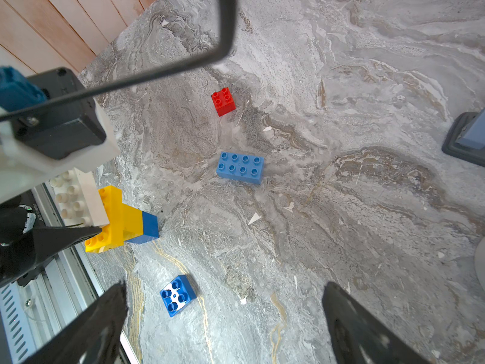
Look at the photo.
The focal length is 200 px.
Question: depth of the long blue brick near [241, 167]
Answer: Approximately 0.290 metres

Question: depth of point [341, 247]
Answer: Approximately 0.257 metres

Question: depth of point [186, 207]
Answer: Approximately 0.308 metres

